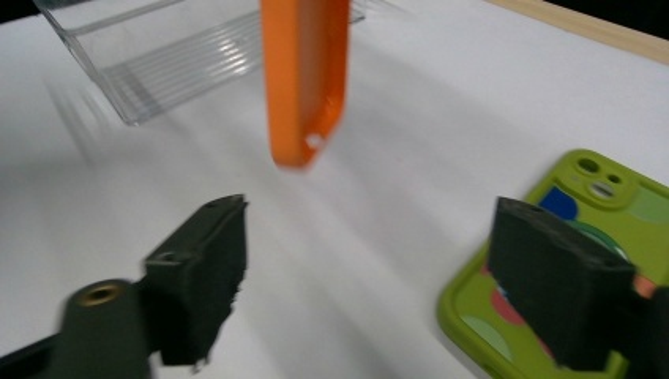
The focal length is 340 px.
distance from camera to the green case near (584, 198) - 18.9cm
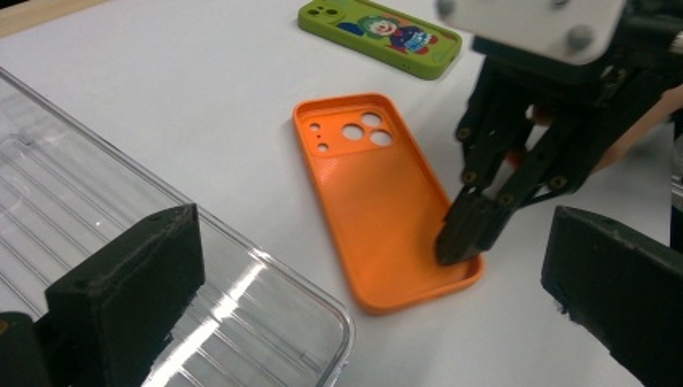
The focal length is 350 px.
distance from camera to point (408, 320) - 17.5cm
